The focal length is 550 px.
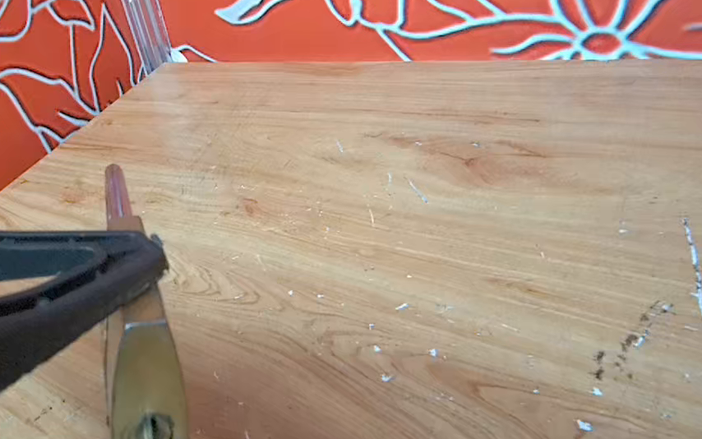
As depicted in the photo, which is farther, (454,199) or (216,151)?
(216,151)

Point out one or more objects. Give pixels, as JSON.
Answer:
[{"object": "keyhole", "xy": [142, 436]}]

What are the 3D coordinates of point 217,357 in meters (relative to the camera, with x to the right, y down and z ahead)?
(-0.078, 0.075, 0.324)

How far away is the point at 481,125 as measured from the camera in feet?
1.57

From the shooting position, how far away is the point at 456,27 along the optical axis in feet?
1.93

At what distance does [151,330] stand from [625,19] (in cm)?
52.7

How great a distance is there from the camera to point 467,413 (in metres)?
0.29

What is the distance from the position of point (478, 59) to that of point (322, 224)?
0.28 m

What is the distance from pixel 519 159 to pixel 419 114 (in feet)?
0.32

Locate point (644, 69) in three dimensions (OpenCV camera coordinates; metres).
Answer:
(0.207, -0.111, 0.509)

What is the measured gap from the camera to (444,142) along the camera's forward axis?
18.44 inches

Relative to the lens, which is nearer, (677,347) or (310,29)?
(677,347)

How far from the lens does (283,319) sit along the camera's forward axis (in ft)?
1.12

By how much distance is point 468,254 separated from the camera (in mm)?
372

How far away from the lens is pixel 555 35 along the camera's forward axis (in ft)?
1.85

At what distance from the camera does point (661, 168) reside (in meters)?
0.41

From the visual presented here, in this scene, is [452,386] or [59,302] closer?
[59,302]

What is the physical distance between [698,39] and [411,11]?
0.21 meters
